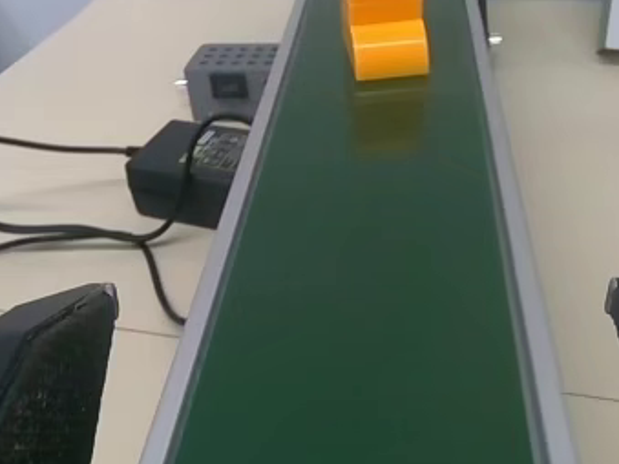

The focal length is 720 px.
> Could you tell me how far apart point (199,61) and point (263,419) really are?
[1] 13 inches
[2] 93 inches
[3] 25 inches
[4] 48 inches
[1]
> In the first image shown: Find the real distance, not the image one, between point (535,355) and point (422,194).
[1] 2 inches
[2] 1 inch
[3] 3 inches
[3]
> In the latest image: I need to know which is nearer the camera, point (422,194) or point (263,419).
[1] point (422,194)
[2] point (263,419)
[2]
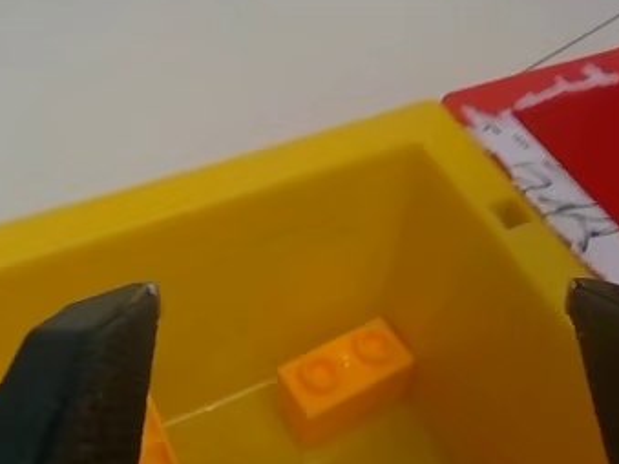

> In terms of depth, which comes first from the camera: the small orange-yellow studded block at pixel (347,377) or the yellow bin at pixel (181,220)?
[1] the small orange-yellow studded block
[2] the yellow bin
[2]
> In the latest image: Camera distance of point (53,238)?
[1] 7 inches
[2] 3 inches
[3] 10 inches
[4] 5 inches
[4]
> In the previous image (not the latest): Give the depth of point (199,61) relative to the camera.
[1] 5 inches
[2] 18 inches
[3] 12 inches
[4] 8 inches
[2]
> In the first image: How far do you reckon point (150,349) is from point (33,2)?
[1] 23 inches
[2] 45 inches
[1]
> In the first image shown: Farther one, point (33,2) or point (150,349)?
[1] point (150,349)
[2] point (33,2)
[2]
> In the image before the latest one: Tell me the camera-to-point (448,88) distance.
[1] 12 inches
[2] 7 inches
[1]
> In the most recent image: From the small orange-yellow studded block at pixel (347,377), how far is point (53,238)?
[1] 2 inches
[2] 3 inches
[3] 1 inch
[2]
